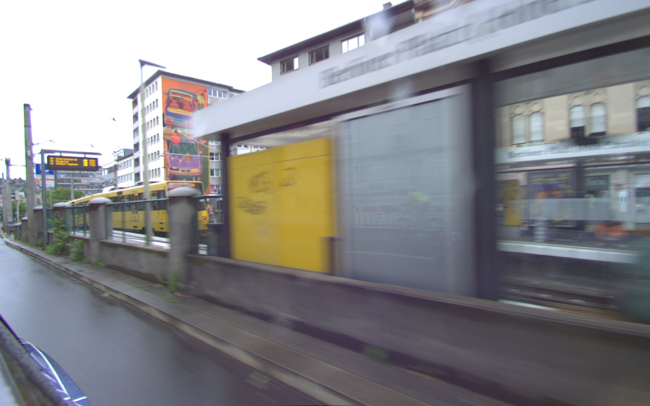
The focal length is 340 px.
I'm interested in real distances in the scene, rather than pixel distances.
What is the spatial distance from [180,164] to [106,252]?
169 feet

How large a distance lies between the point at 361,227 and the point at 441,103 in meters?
1.37

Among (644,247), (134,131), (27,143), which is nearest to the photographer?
(644,247)

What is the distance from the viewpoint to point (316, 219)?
4.01 meters

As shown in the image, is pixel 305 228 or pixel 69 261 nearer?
pixel 305 228

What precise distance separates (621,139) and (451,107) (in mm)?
1135

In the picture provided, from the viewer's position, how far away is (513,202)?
2589 millimetres

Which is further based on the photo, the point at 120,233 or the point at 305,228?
the point at 120,233

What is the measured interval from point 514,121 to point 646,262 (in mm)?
1293

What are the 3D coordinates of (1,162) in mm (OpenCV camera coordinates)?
(-33644, -4061, 35715)

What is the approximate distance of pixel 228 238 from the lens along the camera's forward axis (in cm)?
516

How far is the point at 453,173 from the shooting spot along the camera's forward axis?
2.88 m

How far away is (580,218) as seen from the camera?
235 cm

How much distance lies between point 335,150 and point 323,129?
1338 mm

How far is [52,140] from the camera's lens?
16.8 metres

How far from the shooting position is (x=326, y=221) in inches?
154

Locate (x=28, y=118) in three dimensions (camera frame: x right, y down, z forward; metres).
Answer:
(-13.99, -3.87, 16.23)

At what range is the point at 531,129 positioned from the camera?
2.46m

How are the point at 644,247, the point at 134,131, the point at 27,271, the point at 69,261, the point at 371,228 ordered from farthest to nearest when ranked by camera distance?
the point at 134,131 > the point at 69,261 > the point at 27,271 > the point at 371,228 > the point at 644,247

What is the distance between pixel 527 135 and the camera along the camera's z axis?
2.47m

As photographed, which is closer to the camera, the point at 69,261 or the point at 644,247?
the point at 644,247

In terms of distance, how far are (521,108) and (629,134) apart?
67cm

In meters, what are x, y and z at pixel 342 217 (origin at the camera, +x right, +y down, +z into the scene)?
(0.24, 0.17, 3.63)
